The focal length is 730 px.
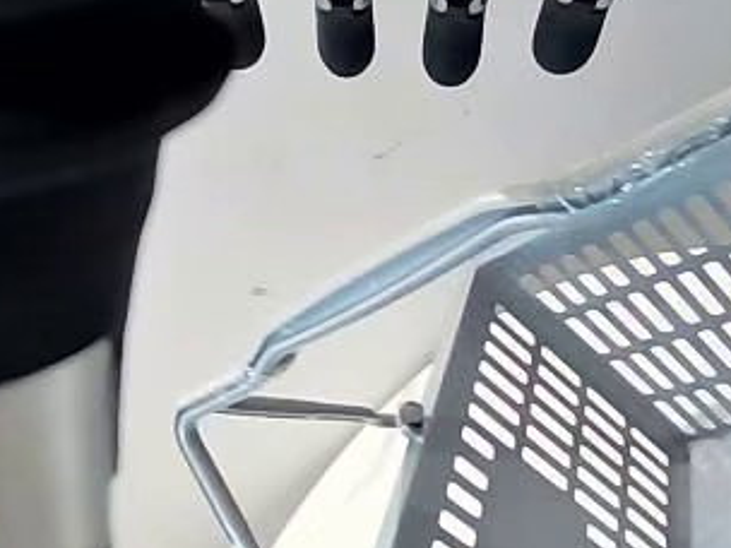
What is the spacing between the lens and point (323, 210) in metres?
0.685

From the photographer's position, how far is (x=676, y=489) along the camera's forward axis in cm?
44.3

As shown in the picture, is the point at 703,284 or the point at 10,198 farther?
the point at 703,284

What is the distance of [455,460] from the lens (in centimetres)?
34.6

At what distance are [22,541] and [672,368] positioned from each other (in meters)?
0.403

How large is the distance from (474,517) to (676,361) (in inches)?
6.25

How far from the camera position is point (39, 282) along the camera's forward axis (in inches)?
2.57

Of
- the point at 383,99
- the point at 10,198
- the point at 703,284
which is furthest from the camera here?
the point at 383,99

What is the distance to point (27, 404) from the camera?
2.85 inches

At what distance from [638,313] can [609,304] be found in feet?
0.052

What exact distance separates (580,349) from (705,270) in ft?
0.295

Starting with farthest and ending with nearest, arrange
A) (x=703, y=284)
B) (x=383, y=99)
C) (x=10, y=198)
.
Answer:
(x=383, y=99) → (x=703, y=284) → (x=10, y=198)

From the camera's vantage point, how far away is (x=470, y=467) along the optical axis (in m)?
0.350

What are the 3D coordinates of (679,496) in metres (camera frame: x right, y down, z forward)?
(0.180, 0.126, 0.440)

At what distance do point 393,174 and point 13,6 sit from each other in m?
0.626

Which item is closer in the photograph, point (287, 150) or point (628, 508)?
point (628, 508)

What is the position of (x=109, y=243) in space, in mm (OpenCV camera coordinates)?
(-24, -3, 69)

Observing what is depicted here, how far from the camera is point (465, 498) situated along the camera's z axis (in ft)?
1.123

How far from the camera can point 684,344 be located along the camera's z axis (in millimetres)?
409

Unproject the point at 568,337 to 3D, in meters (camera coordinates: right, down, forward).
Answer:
(0.117, 0.035, 0.428)

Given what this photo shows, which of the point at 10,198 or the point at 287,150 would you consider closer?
the point at 10,198

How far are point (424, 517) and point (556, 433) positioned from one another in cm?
11.3

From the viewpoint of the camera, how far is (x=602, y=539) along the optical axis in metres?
0.395
